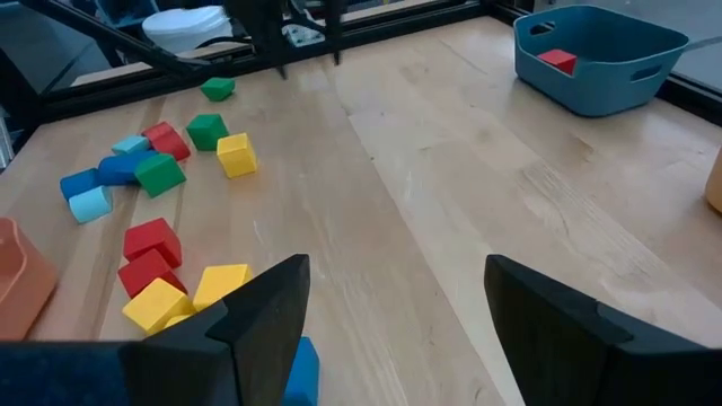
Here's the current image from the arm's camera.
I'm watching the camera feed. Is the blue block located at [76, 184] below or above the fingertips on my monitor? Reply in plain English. The blue block located at [76, 184] appears above the fingertips in the image.
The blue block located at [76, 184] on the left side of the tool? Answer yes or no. yes
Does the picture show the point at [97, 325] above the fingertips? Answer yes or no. No.
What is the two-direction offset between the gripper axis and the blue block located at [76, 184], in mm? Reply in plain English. The gripper should go 299 millimeters left and 54 millimeters down.
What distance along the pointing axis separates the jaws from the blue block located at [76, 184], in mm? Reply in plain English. 251 millimeters ahead.
